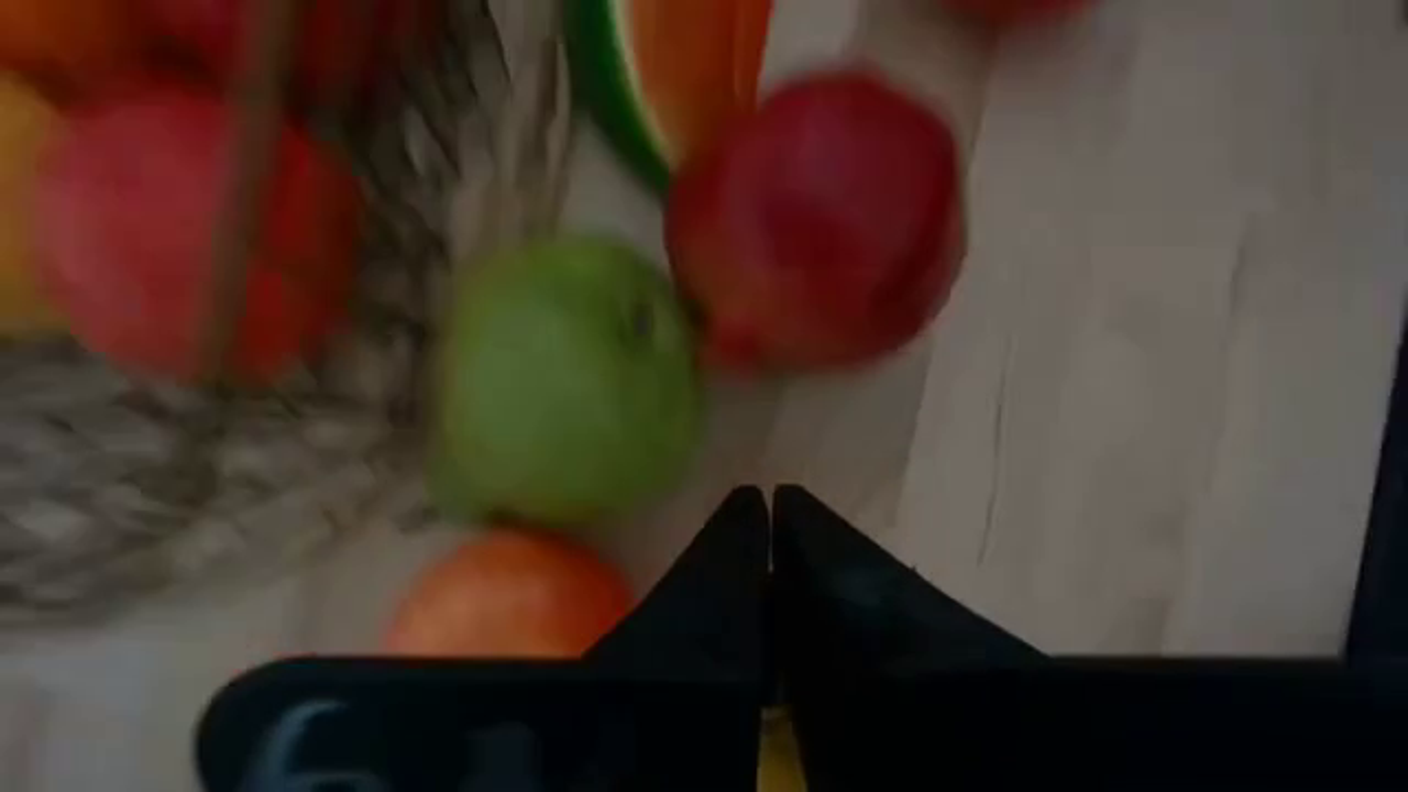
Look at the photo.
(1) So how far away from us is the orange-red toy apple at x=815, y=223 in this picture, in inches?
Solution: 6.8 inches.
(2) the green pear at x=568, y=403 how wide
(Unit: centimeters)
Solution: 6.6 centimeters.
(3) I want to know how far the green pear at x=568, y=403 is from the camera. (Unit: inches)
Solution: 6.7 inches.
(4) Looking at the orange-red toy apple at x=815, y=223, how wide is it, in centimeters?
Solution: 7.8 centimeters.
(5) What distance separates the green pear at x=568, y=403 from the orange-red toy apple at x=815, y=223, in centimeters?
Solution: 7.4 centimeters.
